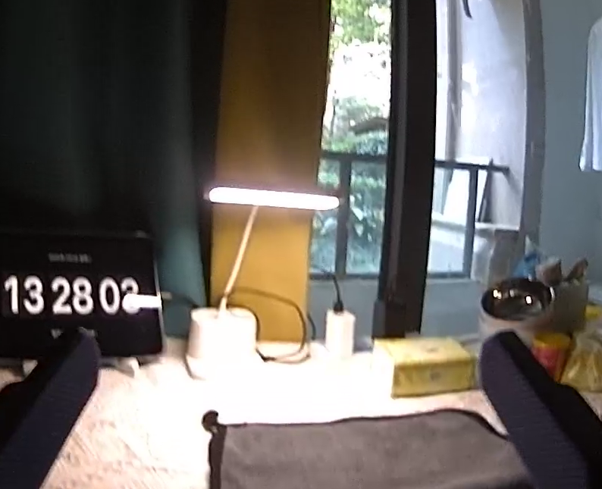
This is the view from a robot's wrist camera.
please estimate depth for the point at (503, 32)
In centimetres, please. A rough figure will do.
approximately 234 centimetres

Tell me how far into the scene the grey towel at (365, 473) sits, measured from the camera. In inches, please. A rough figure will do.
approximately 15 inches

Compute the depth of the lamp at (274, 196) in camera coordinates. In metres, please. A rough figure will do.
approximately 0.51 metres

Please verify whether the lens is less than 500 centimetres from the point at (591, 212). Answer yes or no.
yes

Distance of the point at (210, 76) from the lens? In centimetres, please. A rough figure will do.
approximately 60 centimetres

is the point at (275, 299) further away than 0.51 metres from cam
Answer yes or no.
yes

